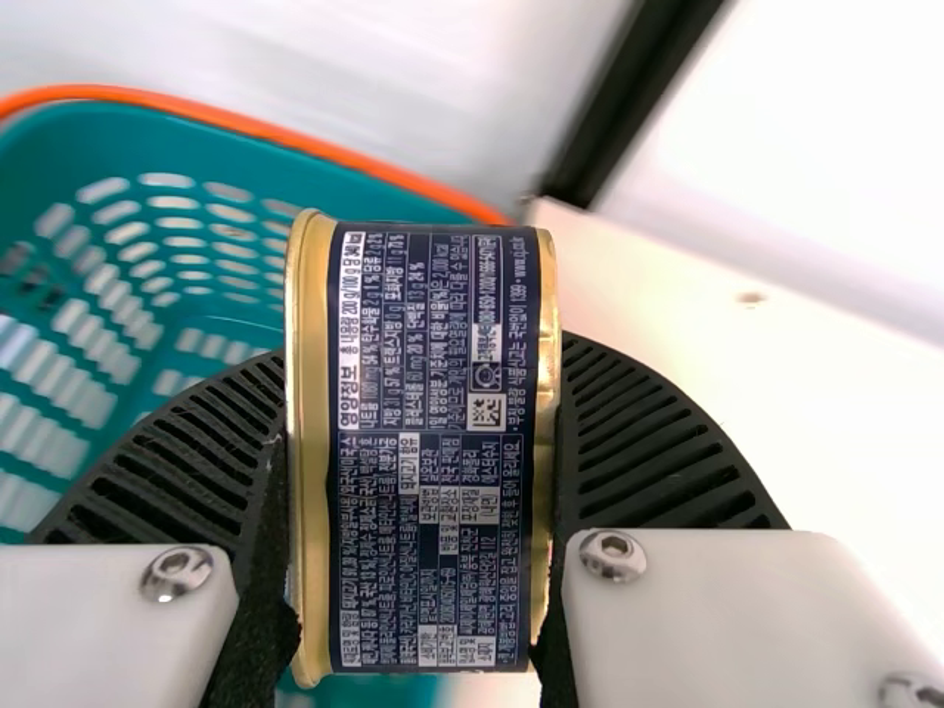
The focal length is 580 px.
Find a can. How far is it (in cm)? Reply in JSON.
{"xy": [424, 328], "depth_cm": 10.0}
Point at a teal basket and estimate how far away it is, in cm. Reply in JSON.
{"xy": [99, 350], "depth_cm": 35.5}
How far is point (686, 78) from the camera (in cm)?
33.4
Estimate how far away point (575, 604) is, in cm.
6.2
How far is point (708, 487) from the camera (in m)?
0.087
